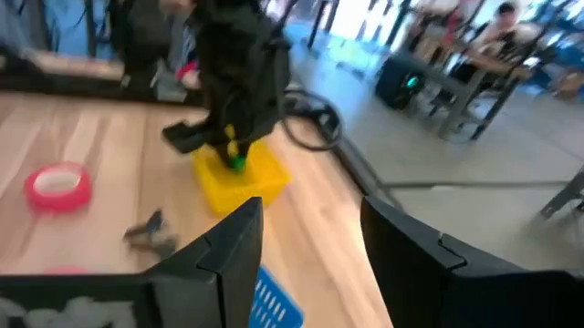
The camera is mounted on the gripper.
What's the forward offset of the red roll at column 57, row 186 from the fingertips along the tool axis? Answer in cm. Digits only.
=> 21.5
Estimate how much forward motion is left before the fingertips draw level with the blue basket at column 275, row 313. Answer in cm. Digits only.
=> 11.7
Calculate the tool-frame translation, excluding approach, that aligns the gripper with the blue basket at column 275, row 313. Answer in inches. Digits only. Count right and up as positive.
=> -1.0, -7.0
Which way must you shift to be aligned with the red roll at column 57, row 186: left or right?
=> left
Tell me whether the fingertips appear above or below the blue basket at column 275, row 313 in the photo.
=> above
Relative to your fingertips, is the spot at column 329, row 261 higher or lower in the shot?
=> lower
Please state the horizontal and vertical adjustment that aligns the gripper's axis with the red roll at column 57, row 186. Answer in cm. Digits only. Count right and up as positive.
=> -28.2, -9.1
